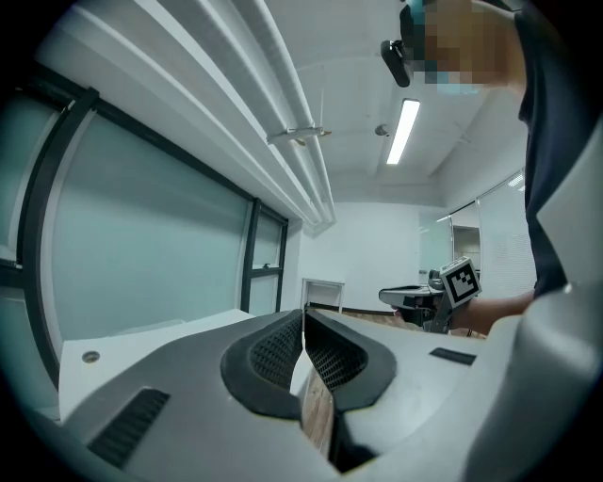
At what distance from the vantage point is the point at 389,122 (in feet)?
5.119

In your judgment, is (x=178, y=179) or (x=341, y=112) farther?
(x=341, y=112)

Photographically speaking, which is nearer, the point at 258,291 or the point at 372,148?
the point at 258,291

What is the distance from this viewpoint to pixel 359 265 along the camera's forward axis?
3003 millimetres

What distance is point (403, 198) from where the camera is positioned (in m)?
2.906

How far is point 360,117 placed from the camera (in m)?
1.748

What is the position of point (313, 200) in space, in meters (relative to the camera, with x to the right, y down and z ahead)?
(0.150, -0.621, 2.146)

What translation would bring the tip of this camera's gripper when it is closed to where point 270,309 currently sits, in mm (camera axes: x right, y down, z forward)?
(-560, 1104, 2121)

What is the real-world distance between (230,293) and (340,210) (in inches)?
113.11

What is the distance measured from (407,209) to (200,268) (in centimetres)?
389.2

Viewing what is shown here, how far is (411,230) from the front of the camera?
2.767 m

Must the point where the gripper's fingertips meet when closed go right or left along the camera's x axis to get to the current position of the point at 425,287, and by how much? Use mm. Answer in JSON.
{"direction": "right", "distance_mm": 237}

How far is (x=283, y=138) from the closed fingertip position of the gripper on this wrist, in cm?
114.2

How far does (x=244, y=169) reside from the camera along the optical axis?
3.377 feet

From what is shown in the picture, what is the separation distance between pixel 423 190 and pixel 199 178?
14.070 feet

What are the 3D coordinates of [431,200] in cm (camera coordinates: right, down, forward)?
(309.9, -99.9, 269.7)

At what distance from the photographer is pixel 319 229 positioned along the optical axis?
3397 mm

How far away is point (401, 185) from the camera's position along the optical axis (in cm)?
295.4

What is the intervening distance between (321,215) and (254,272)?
1.785m

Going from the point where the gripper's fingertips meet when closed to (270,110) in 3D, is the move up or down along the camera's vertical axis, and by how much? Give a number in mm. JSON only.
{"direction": "up", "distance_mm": 872}

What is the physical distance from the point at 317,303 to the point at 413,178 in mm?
3930

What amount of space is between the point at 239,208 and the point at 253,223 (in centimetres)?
23.2

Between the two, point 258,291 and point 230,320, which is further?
point 258,291

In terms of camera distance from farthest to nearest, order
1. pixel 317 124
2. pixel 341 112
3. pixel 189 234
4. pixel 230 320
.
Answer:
pixel 317 124 > pixel 341 112 > pixel 189 234 > pixel 230 320

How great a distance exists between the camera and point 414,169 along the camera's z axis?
280.2 cm

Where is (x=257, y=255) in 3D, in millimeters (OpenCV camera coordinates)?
(-615, 197, 1845)

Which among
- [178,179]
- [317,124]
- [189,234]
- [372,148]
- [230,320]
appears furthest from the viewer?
[372,148]
